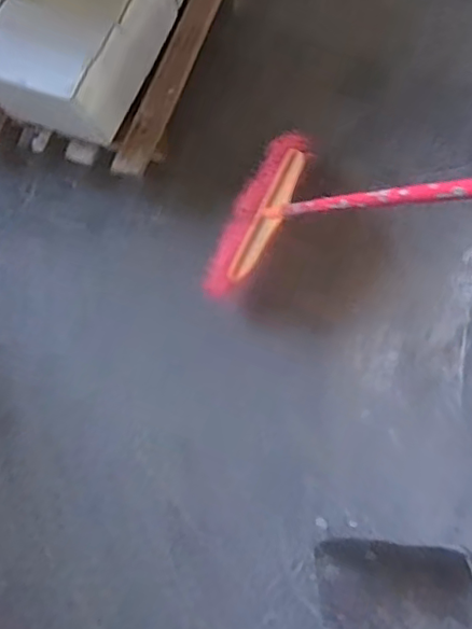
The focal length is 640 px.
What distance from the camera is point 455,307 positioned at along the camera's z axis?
1175mm

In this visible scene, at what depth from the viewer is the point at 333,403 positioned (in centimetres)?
119.1

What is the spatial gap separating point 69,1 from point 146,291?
55.8cm

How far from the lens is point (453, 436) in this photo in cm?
113.5

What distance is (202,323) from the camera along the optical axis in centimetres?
121.9

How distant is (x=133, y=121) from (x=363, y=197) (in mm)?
561

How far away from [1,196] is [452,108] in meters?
0.980

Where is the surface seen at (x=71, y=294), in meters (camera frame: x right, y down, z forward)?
(-0.312, -0.049, 1.325)

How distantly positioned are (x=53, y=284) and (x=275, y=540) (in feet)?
2.143

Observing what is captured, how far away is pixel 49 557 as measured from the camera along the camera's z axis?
1187 millimetres

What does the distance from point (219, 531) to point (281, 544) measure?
0.360 feet

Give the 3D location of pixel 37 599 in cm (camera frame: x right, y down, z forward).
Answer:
(-30.5, 44.5, 115.9)

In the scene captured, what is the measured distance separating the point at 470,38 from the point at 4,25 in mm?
966

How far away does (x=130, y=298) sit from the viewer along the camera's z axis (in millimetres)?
1267

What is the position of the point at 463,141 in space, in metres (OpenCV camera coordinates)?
(0.487, -0.370, 1.275)

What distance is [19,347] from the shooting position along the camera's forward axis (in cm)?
132.1

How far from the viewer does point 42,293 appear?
1.355m

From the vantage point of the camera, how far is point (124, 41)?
3.862 ft
